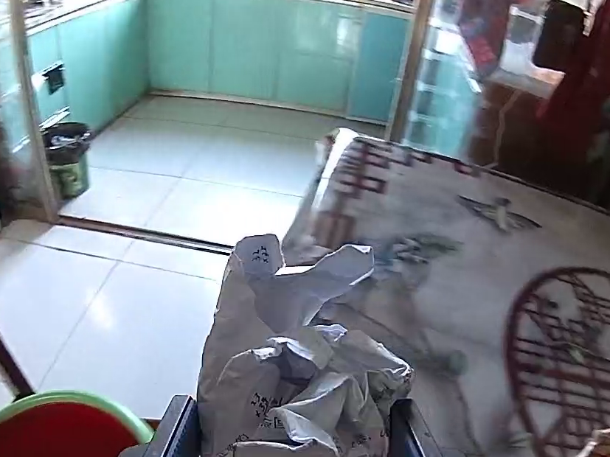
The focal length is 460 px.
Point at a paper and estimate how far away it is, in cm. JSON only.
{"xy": [296, 399], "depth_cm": 11.1}
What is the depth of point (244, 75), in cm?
251.4
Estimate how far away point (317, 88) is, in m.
2.48
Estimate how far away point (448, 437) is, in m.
0.35
